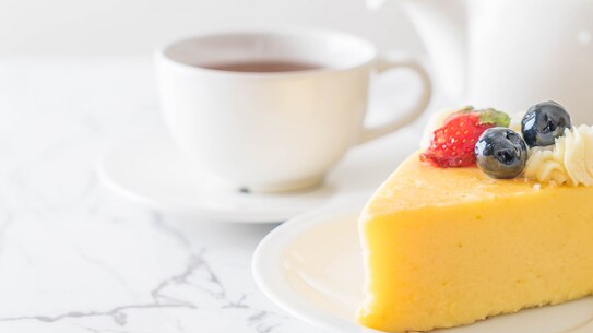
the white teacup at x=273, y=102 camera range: 61 cm.
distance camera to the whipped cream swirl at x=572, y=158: 52 cm.
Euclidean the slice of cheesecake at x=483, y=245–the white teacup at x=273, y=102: 13 cm.
